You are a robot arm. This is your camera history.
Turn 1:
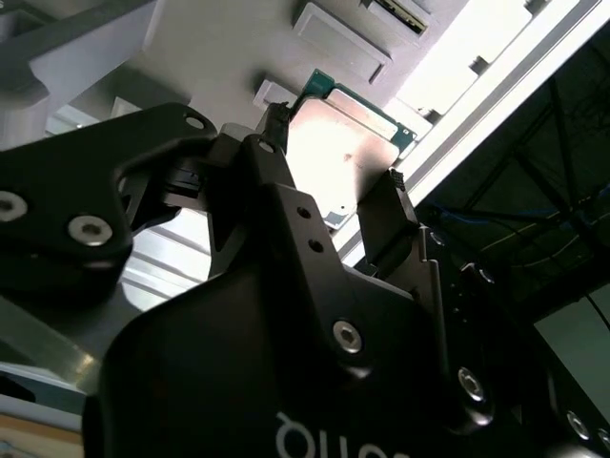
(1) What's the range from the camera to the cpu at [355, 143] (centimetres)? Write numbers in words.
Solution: Fifteen centimetres.
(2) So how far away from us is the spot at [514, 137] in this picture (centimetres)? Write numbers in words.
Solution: One hundred thirteen centimetres.
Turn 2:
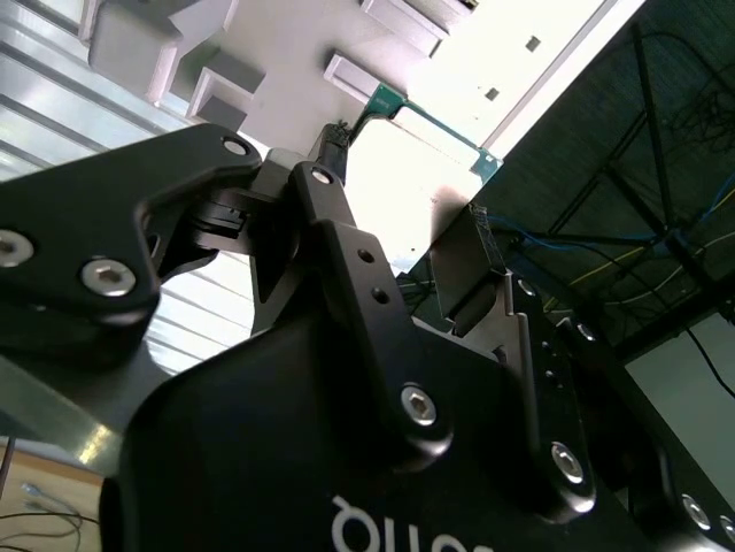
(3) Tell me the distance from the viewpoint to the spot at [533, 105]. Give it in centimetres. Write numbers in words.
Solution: Thirty-three centimetres.
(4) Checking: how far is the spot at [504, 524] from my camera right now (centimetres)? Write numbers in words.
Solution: Seven centimetres.
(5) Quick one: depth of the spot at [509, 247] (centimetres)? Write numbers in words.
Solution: One hundred thirty-nine centimetres.
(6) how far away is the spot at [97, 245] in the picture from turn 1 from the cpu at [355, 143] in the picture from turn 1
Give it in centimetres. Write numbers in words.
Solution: Eleven centimetres.
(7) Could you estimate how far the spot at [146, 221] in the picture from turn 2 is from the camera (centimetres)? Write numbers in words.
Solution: Eight centimetres.
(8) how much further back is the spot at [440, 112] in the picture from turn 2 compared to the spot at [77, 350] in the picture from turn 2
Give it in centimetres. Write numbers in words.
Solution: Twenty-seven centimetres.
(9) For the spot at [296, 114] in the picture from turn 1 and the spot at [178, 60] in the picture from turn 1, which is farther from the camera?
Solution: The spot at [178, 60] in the picture from turn 1.
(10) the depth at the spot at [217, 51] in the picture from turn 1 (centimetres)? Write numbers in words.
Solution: Twenty-two centimetres.
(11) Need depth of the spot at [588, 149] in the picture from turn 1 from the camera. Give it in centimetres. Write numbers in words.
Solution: One hundred sixteen centimetres.
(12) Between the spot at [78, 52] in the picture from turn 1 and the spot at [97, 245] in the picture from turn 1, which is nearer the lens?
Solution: The spot at [97, 245] in the picture from turn 1.
